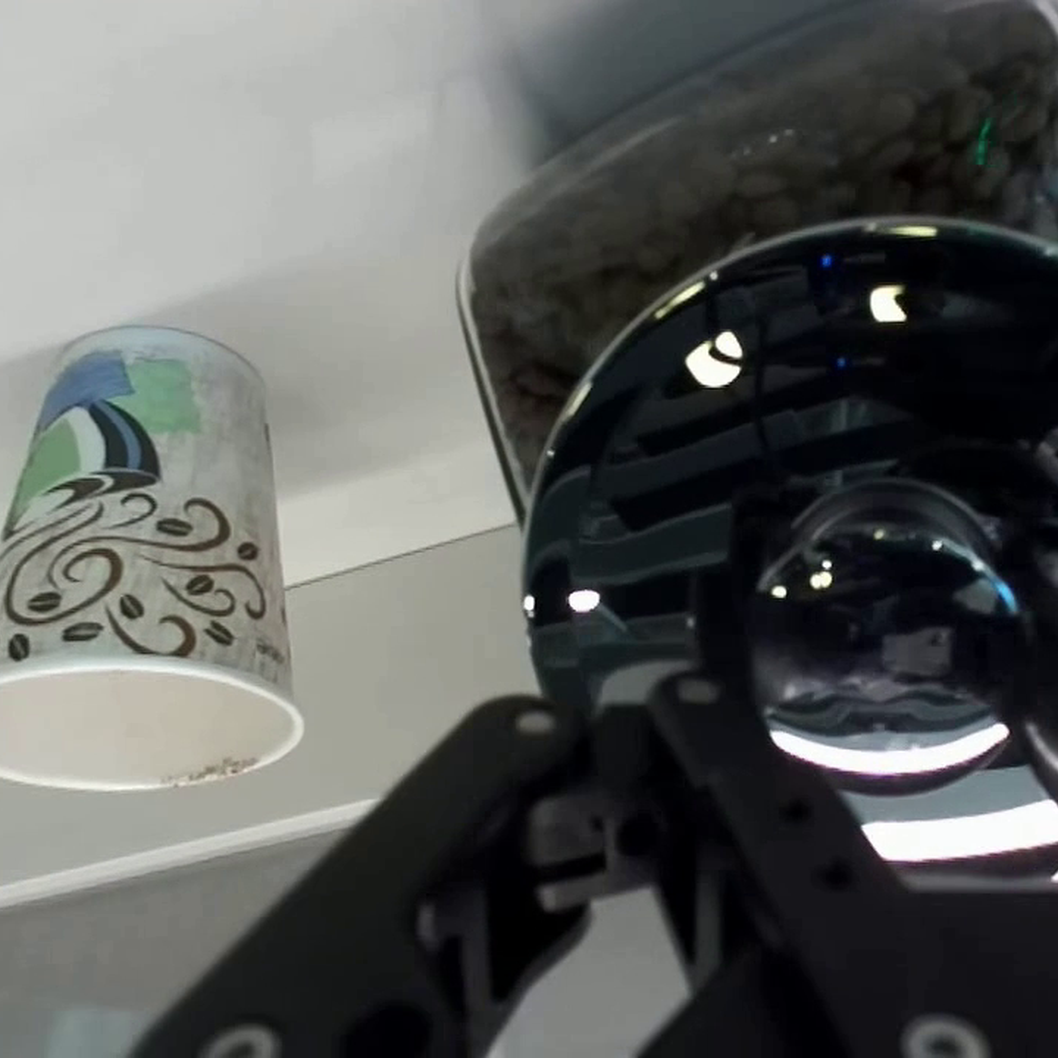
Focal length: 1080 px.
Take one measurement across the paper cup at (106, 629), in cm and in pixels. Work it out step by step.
Actual span ~ 13.1 cm
Edge pixels: (73, 344), (125, 791)
Span in pixels = sqrt((125 - 73)**2 + (791 - 344)**2) = 450 px
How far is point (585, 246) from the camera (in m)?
0.21
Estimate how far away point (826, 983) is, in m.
0.07
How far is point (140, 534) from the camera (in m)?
0.27
